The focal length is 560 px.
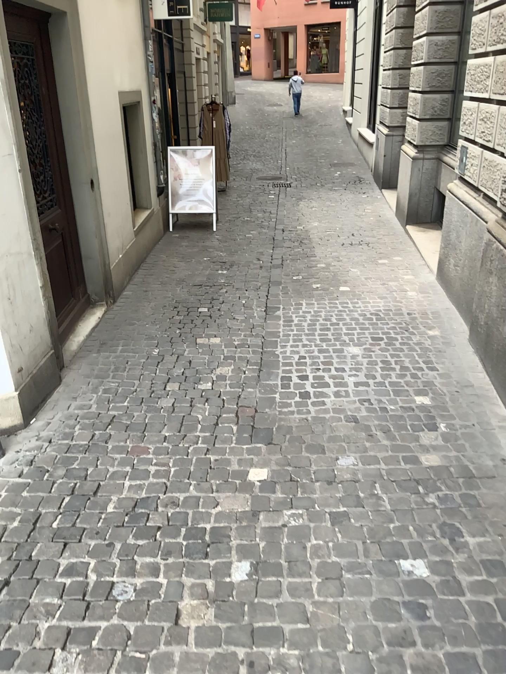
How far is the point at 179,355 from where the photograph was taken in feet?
13.3

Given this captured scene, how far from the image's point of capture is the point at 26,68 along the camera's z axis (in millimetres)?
3510

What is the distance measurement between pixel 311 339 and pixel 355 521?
6.64 ft

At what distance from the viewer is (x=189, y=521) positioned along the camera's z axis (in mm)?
2412

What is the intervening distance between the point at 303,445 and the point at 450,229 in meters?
2.73

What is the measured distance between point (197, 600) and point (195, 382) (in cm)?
179

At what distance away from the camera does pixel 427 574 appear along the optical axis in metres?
2.11

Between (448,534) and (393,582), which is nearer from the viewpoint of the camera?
(393,582)

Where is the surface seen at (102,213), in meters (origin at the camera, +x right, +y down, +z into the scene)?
(-1.26, -0.98, 4.74)

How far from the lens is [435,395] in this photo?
3447 millimetres

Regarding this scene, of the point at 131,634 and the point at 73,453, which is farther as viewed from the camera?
the point at 73,453

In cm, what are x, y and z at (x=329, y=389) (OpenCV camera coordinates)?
(49, 38, 355)

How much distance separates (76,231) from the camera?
4.44m

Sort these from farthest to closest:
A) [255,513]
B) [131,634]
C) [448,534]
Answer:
[255,513] → [448,534] → [131,634]

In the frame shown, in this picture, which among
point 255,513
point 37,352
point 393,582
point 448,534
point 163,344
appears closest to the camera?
point 393,582

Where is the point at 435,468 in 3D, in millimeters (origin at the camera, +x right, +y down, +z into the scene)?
(892, 679, 2736)

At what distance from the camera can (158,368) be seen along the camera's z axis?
3844 millimetres

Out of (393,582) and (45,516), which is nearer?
(393,582)

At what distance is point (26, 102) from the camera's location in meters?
3.62

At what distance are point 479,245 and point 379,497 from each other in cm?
248

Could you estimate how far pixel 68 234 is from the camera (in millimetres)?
4297

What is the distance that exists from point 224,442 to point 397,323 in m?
2.12

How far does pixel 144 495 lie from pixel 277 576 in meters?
0.77
